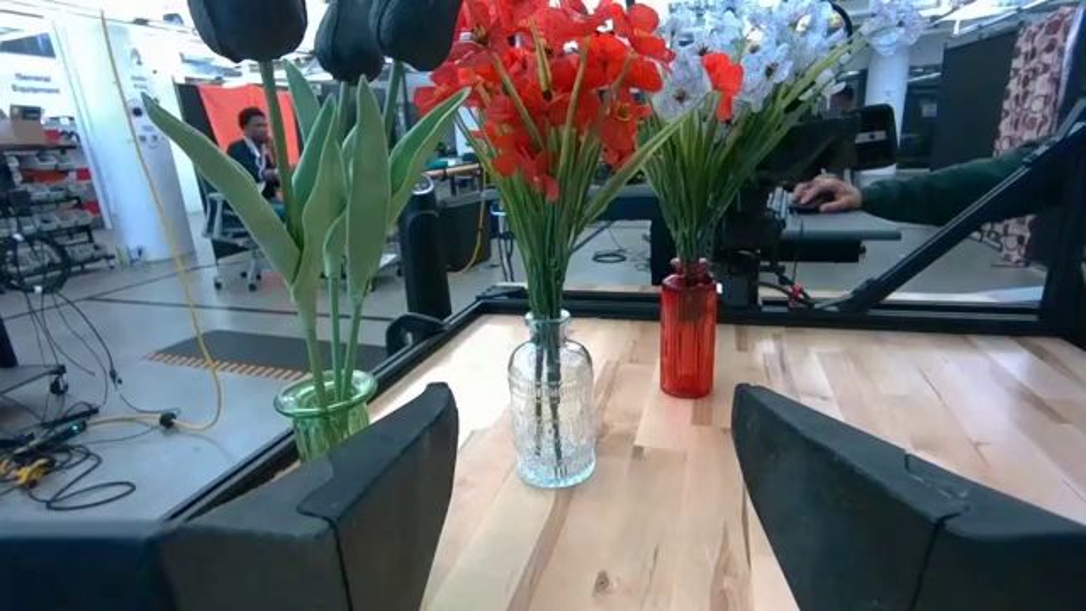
nearest pick (the stem at 289,204, the red vase) ... The stem
the red vase span across ... 5 centimeters
